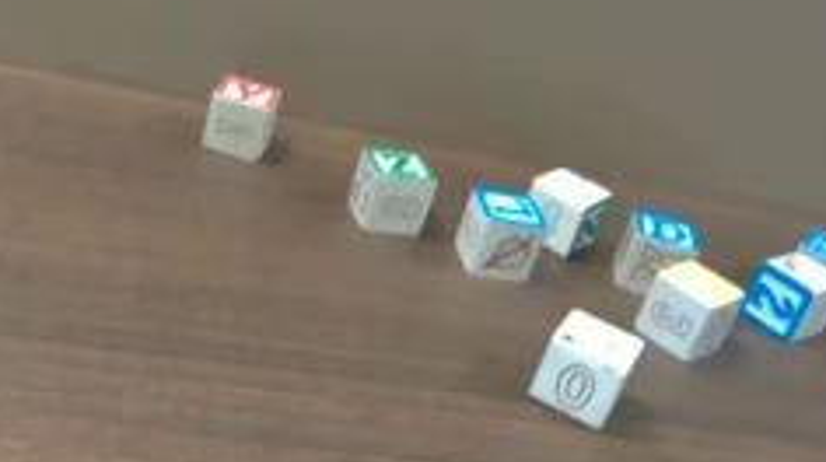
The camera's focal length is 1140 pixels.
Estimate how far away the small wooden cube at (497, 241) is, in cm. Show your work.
Real size ≈ 4.2 cm
Edges: (487, 278), (512, 191)
Size in pixels = √((512 − 487)² + (278 − 191)²) = 91 px
Depth = focal length × real size / size in pixels = 1140 × 4.2 / 91 = 52.6 cm
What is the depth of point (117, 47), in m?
0.621
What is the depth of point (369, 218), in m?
0.538
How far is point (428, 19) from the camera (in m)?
0.613
